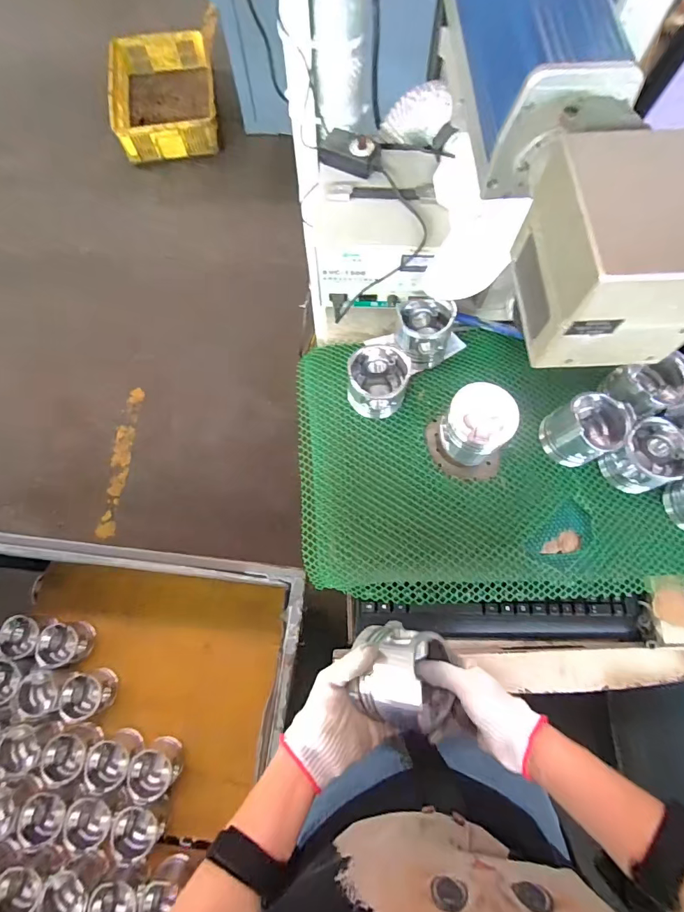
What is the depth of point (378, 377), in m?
0.60
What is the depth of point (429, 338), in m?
0.64
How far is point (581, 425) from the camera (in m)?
0.58
